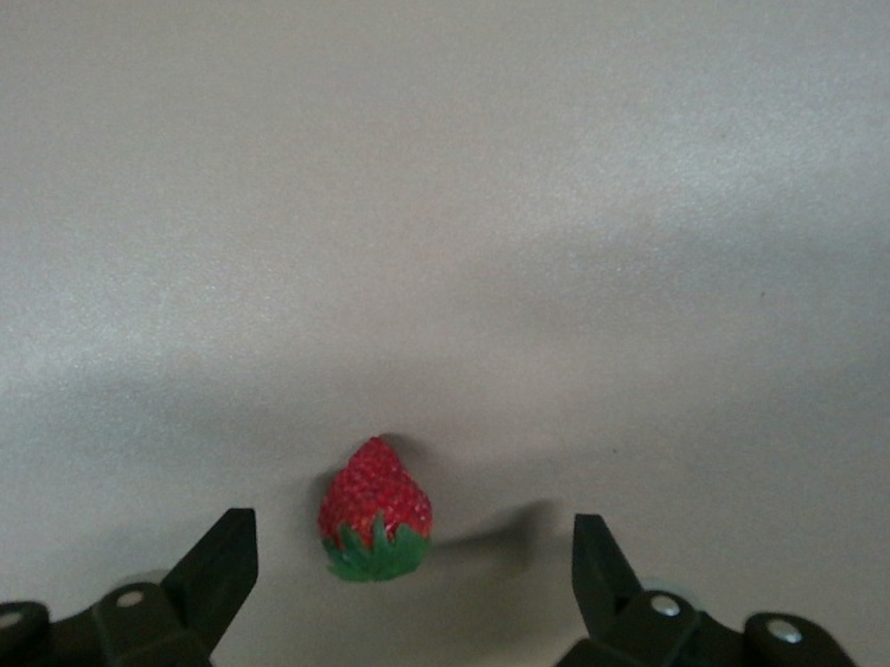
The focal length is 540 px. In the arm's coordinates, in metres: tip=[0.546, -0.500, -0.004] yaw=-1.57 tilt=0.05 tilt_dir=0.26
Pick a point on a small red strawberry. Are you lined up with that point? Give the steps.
Small red strawberry: pixel (376, 517)
Going straight down, the gripper lands at: (415, 543)
Gap right in the picture: about -0.008 m
Gap up in the picture: about 0.016 m
Picture right, in the arm's axes = (cos(yaw), sin(yaw)) = (cos(-1.57), sin(-1.57)) = (0.001, -1.000)
Picture up, in the arm's axes = (-sin(yaw), cos(yaw)) = (1.000, 0.001)
Move = gap right * picture right + gap up * picture up = -0.008 * (0.001, -1.000) + 0.016 * (1.000, 0.001) = (0.016, 0.008) m
New position = tip + move = (0.546, -0.500) + (0.016, 0.008) = (0.562, -0.492) m
Distance to move = sqrt(0.016^2 + 0.008^2) = 0.018 m
Lined up (within 0.02 m)? 0.018 < 0.02, so yes
